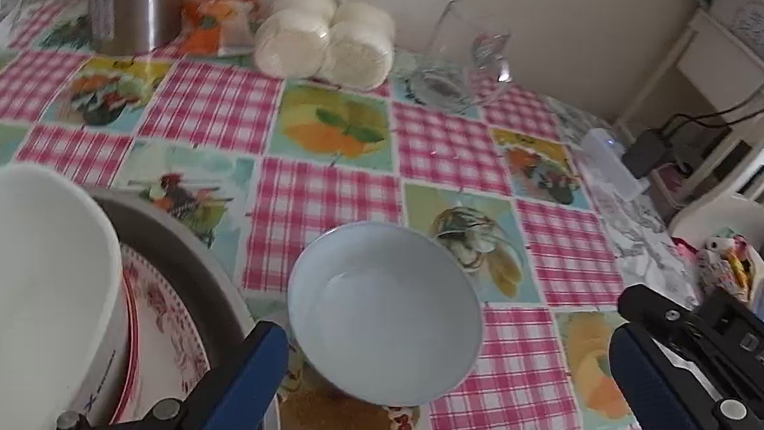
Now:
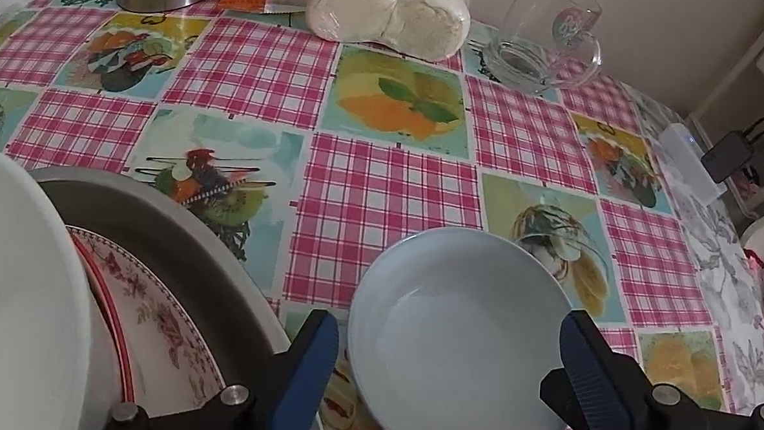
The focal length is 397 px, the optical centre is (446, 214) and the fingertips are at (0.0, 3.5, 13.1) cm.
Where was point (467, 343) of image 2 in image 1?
[387, 314]
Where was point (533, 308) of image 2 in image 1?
[446, 290]
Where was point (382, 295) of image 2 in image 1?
[315, 278]
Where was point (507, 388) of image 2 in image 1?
[429, 354]
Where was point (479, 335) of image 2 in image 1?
[397, 308]
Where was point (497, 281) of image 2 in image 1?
[413, 267]
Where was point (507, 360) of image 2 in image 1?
[427, 332]
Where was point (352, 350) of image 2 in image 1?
[295, 324]
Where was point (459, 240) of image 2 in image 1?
[379, 233]
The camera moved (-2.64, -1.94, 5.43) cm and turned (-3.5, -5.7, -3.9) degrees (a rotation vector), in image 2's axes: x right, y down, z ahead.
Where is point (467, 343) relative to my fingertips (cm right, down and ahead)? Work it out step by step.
Match in image 1: (387, 314)
Lens distortion: small
Without the rotation = (387, 314) rotated by (3.5, 5.7, 3.9) degrees = (422, 285)
Parallax in y = 285 - 343 = -58 px
Pixels from centre = 285 - 214 = 71 px
Depth = (focal length * move down - pixels from centre * move ahead) / parallax = (397 * (-1.94) - 71 * 5.43) / (-58) = (-770.18 - 385.53) / (-58) = -1155.71 / (-58) = 19.9 cm
Right of the camera ≈ 1.1 cm
Down from the camera ≈ 6.7 cm
From the fingertips = (right, down, depth) - fingertips = (1.1, 6.7, 19.9) - (0.0, 3.5, 13.1) = (1.1, 3.2, 6.8) cm
If I closed now, would that point be between the fingertips? no
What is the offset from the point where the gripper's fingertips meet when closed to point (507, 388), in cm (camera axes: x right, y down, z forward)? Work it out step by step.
Match in image 1: (429, 354)
Lens distortion: too large to triangulate
Depth ≈ 18.1 cm
Right of the camera ≈ 3.1 cm
Down from the camera ≈ 8.6 cm
From the fingertips = (right, down, depth) - fingertips = (3.1, 8.6, 18.1) - (0.0, 3.5, 13.1) = (3.1, 5.1, 5.0) cm
If I closed now, would that point be between the fingertips? no
